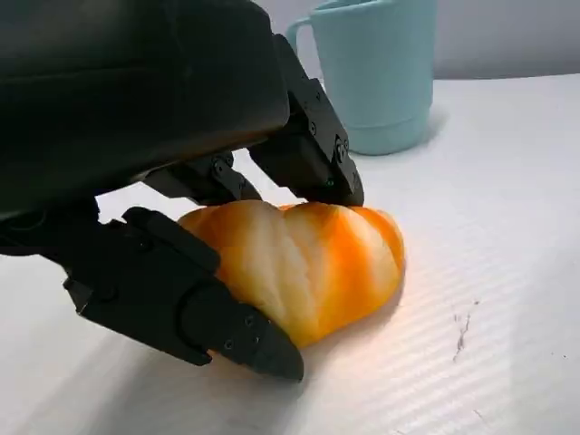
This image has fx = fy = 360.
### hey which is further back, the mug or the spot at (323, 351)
mug

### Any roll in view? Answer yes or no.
yes

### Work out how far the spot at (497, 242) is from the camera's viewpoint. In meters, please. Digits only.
0.160

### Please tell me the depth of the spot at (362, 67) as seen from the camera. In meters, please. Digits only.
0.215

